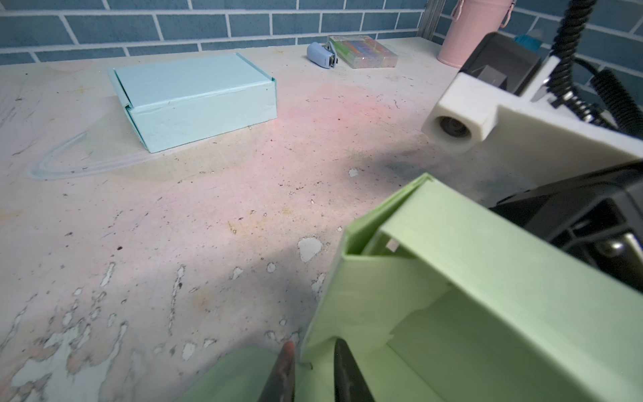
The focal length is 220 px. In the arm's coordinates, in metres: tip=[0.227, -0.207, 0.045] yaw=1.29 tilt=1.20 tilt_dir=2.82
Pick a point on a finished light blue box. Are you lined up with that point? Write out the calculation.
Finished light blue box: pixel (191, 99)
Where the gripper would land if lowered straight down: (303, 369)
Gap right in the picture ≈ -0.121 m
Gap up in the picture ≈ 0.209 m
Picture right, in the arm's axes = (cos(yaw), sin(yaw)) = (cos(1.29), sin(1.29)) = (0.277, 0.961)
Picture up, in the arm's axes = (-sin(yaw), cos(yaw)) = (-0.961, 0.277)
Move = gap right · picture right + gap up · picture up = -0.121 · (0.277, 0.961) + 0.209 · (-0.961, 0.277) = (-0.234, -0.058) m
Goal = tip + move = (0.227, -0.207) + (-0.234, -0.058) = (-0.007, -0.265) m
Distance to move = √((-0.234)² + (-0.058)²) = 0.241 m
Lined up (within 0.02 m)? 0.241 ≥ 0.02, so no
